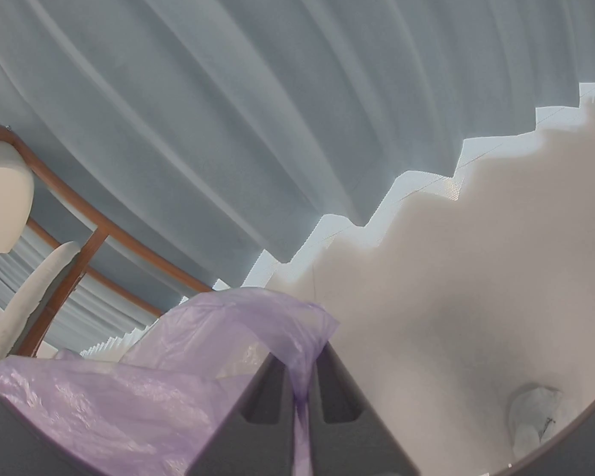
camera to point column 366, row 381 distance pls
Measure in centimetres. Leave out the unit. 30.0
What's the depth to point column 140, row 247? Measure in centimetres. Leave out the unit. 44.6
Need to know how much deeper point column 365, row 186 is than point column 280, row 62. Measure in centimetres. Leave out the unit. 16.3
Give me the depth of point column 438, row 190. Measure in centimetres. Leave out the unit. 43.5
